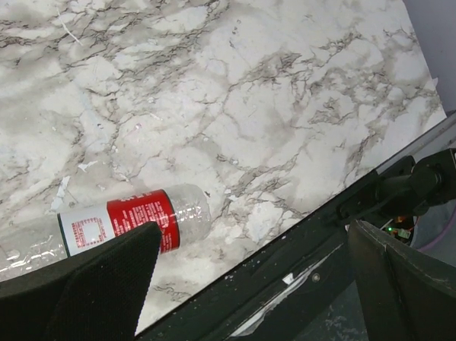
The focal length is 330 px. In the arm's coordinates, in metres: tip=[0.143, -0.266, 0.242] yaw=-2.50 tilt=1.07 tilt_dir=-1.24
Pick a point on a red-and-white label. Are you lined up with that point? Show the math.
Red-and-white label: at (92, 224)
Spot straight below the gripper: (153, 226)
Gap right in the picture ≈ -0.060 m
Gap up in the picture ≈ 0.002 m
Picture right, in the arm's axes = (cos(yaw), sin(yaw)) = (cos(-2.50), sin(-2.50)) = (-0.801, -0.598)
Picture up, in the arm's axes = (-sin(yaw), cos(yaw)) = (0.598, -0.801)
Move = gap right × picture right + gap up × picture up = -0.060 × (-0.801, -0.598) + 0.002 × (0.598, -0.801) = (0.049, 0.034) m
New position = tip + move = (0.143, -0.266) + (0.049, 0.034) = (0.192, -0.232) m
Length of the move = √(0.049² + 0.034²) = 0.060 m
Lined up (within 0.02 m)? 0.060 ≥ 0.02, so no
